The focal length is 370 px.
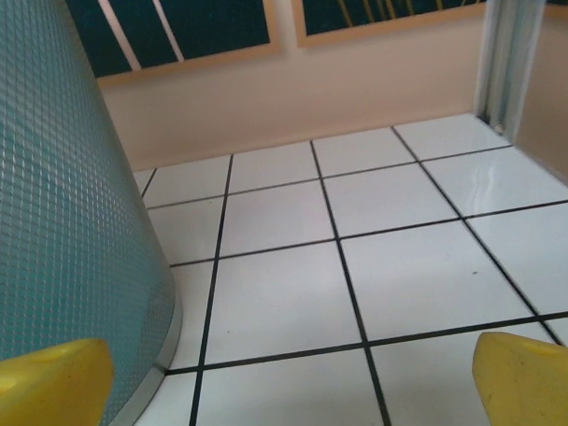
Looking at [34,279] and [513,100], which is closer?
[34,279]

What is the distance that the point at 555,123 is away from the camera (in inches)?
15.01

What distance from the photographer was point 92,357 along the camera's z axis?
85 millimetres

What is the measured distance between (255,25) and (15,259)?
372 mm

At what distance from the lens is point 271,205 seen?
13.95 inches

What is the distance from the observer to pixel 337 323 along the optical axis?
23.0 cm

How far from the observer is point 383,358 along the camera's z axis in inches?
8.11

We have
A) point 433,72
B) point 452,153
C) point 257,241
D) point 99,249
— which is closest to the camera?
point 99,249

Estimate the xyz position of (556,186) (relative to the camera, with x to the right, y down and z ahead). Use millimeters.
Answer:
(228, -22, 307)

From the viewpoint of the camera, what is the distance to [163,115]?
476 millimetres

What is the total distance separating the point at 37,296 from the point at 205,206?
22.3 cm

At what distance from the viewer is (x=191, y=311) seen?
25.8cm

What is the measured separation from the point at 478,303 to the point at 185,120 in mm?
397

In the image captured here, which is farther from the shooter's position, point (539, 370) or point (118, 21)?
point (118, 21)

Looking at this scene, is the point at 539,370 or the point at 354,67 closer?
the point at 539,370

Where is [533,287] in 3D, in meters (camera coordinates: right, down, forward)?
(0.156, 0.046, 0.228)

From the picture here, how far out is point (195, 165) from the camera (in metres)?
0.454

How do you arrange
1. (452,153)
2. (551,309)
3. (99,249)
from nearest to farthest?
(99,249)
(551,309)
(452,153)

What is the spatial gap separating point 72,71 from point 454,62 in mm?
430

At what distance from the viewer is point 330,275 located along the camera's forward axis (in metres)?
0.266

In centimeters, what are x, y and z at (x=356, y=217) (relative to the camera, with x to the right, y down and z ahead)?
(6.2, 0.4, 31.7)

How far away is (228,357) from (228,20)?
0.366 meters

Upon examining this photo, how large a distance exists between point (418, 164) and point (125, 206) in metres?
0.284
